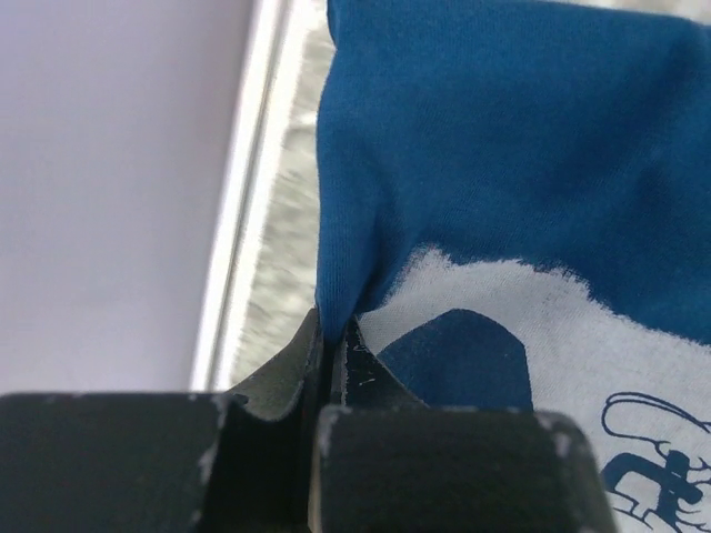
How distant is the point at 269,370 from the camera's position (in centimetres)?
9.3

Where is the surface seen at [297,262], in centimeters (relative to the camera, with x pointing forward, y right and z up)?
(18.6, -2.4, 0.3)

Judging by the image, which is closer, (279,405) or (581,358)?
(279,405)

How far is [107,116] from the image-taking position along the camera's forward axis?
0.532ft

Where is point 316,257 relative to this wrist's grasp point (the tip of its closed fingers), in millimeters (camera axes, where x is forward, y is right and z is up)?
(33, -10, 23)

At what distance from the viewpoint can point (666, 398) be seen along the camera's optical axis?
0.438ft

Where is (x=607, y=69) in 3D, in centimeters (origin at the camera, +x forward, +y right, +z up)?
(12.0, 7.0, 5.6)

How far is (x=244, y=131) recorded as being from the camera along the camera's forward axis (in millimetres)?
190

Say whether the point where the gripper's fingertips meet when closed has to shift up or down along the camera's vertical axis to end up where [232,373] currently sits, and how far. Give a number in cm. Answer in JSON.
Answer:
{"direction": "down", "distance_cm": 3.4}

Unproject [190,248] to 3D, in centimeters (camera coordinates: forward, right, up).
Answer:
(21.7, -8.1, 1.1)

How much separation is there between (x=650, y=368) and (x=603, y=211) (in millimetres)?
51

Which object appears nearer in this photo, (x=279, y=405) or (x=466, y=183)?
(x=279, y=405)

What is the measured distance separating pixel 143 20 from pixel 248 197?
2.98 inches

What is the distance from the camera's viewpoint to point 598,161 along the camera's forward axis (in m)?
0.129

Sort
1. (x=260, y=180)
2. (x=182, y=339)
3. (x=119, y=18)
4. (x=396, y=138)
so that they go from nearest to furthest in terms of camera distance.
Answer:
(x=396, y=138) → (x=119, y=18) → (x=260, y=180) → (x=182, y=339)

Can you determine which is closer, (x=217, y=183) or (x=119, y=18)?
(x=119, y=18)

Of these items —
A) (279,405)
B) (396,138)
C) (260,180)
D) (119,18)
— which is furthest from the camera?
(260,180)

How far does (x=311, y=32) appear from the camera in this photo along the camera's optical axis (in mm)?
164

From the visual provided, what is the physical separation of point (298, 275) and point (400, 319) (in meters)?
0.055

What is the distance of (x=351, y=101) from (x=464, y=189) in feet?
0.149

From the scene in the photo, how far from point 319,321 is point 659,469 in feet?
0.393

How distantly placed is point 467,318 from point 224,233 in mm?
119

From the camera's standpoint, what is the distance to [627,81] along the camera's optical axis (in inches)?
4.72

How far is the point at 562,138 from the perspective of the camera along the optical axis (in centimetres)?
12.9

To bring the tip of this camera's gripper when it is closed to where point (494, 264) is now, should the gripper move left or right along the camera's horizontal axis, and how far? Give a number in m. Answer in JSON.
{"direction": "right", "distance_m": 0.053}

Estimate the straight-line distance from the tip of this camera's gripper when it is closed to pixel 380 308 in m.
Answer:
0.017

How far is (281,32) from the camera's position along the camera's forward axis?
172mm
